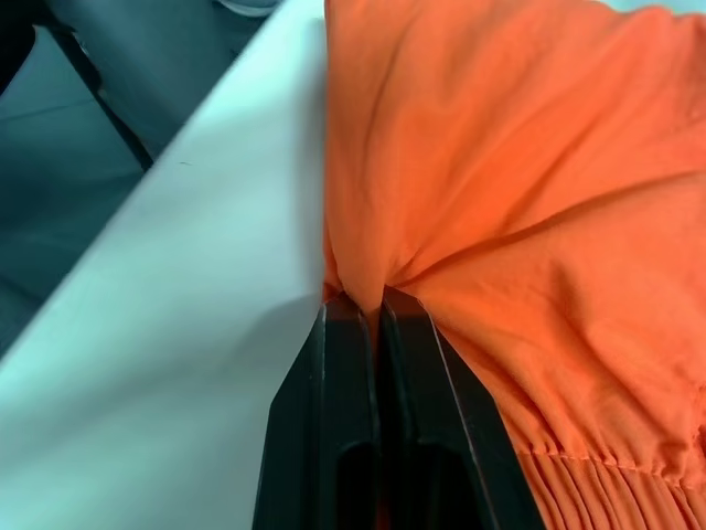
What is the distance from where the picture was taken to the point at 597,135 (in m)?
0.112

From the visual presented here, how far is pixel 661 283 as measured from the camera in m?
0.106

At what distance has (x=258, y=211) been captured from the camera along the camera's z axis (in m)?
0.114

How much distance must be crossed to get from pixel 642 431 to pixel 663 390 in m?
0.011

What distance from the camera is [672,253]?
109mm

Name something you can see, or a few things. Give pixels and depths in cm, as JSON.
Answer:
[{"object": "orange cloth", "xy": [498, 166], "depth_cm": 10.5}]

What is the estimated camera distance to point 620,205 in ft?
0.355

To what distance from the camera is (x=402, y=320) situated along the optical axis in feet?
0.249

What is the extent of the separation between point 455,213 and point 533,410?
46mm

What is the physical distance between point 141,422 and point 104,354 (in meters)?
0.018

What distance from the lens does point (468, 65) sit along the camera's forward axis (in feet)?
0.336

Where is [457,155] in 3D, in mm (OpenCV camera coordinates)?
(26, -26, 101)

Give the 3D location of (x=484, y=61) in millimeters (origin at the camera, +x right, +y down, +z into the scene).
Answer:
(33, -49, 103)

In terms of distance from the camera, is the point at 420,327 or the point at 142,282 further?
the point at 142,282

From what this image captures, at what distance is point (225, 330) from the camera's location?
10.4 cm

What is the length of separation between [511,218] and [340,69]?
0.053 m
